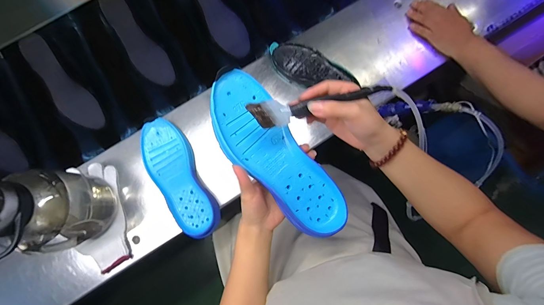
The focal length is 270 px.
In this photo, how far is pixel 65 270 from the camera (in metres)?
0.52

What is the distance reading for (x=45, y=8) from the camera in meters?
0.58

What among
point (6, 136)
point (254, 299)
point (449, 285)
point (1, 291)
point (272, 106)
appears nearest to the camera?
point (449, 285)

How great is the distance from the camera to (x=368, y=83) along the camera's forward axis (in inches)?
23.58

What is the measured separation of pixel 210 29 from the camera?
625 millimetres

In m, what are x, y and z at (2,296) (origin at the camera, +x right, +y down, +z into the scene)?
(-0.521, 0.278, 0.518)

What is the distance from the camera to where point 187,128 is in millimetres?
573

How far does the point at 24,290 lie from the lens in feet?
1.68

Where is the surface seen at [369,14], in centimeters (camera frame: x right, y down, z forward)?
(23.2, -32.9, 63.9)

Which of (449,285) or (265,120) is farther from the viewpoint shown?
(265,120)

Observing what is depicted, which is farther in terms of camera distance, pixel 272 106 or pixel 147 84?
pixel 147 84

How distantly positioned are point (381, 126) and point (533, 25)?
0.90 metres

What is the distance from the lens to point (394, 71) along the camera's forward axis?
60.7cm

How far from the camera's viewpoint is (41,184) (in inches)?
16.44

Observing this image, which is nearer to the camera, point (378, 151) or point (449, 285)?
point (449, 285)

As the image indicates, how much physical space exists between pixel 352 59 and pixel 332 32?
8.4 centimetres

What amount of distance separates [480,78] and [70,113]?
2.931 ft

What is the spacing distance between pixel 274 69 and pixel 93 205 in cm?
44.8

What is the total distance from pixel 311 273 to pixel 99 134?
557 mm

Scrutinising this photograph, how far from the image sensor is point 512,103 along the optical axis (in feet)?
1.67

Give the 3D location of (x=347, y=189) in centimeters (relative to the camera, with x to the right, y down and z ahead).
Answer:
(16.4, 8.0, 58.3)

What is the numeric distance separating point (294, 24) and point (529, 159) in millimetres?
777

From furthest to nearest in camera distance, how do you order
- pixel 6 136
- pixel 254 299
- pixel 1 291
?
pixel 6 136 → pixel 1 291 → pixel 254 299
